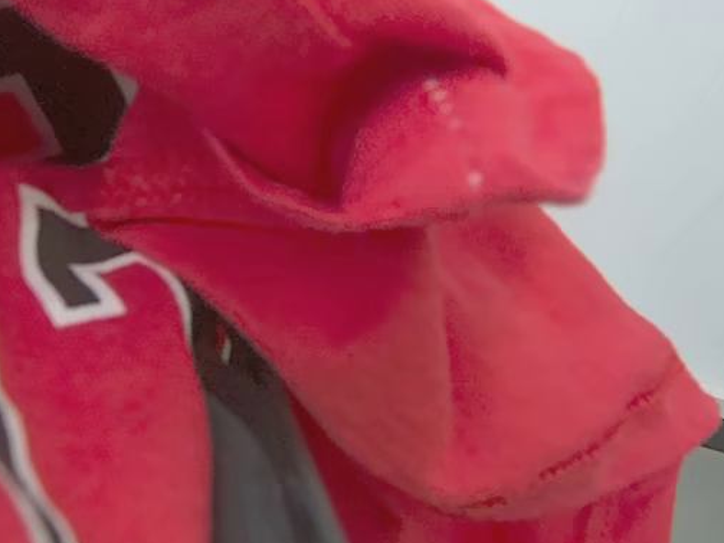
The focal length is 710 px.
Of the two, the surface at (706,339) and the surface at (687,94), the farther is the surface at (706,339).
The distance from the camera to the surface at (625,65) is 56.7cm.
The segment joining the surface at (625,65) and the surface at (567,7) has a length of 6.0cm.
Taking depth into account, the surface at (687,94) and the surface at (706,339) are 22.4cm apart.
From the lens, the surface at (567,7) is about 55.5cm away.
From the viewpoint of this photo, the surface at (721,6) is 52.2cm away.
